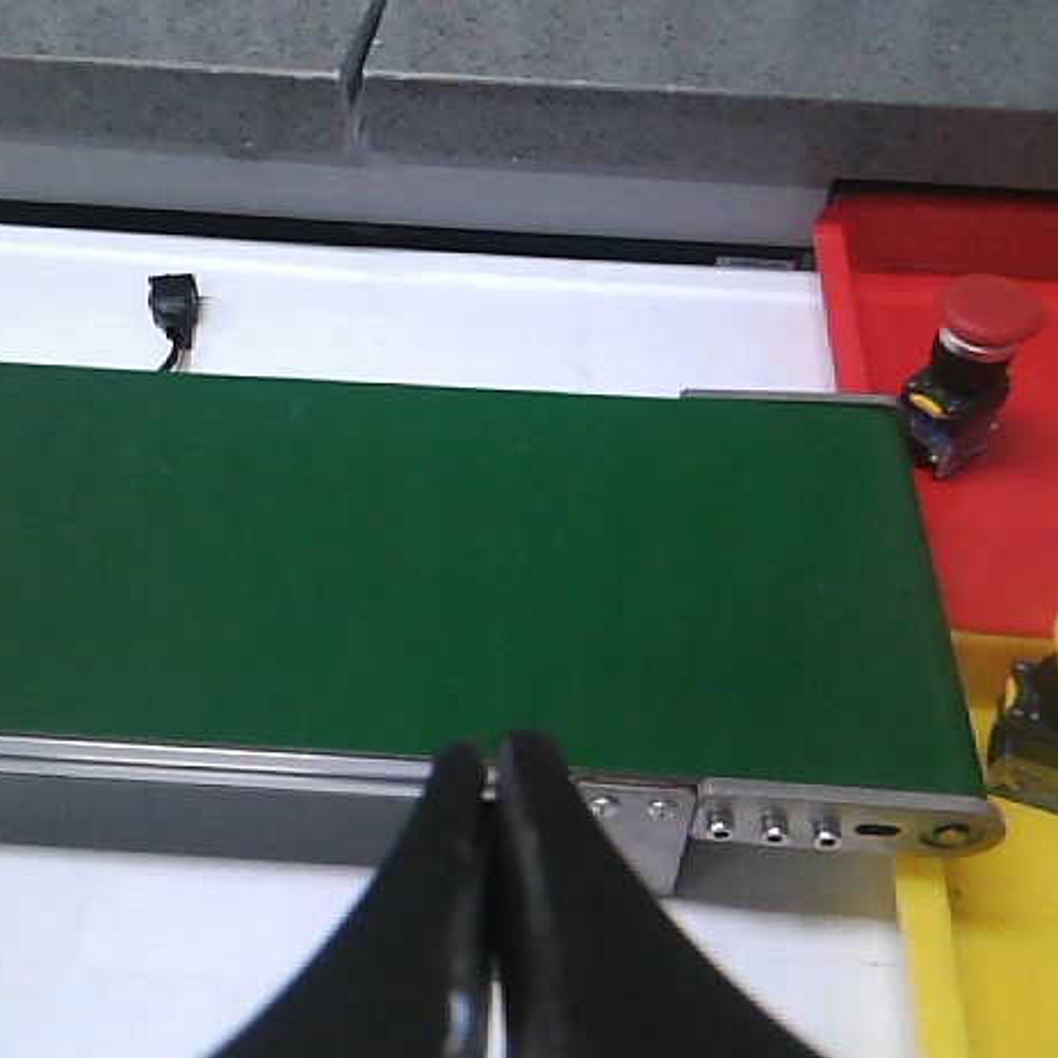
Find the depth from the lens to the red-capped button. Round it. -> Approximately 0.41 m
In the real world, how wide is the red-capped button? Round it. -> Approximately 0.04 m
